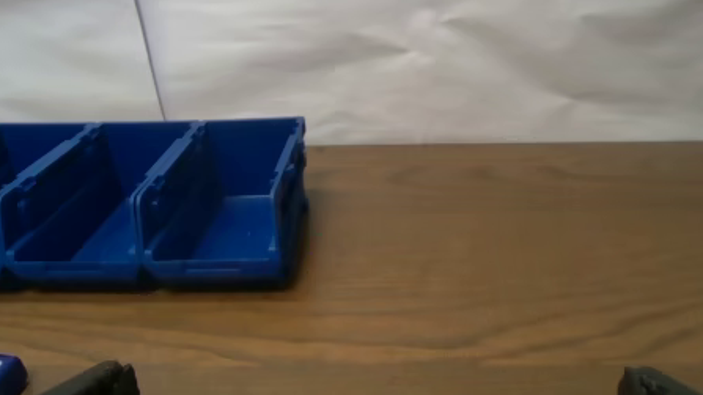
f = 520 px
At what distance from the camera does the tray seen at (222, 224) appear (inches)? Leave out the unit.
18.8
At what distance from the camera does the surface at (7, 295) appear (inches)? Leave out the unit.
16.1
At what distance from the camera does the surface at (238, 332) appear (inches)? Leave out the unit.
14.1
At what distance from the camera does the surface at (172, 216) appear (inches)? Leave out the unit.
16.0
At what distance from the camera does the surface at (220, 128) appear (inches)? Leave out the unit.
19.3
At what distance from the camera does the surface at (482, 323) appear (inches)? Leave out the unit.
13.8
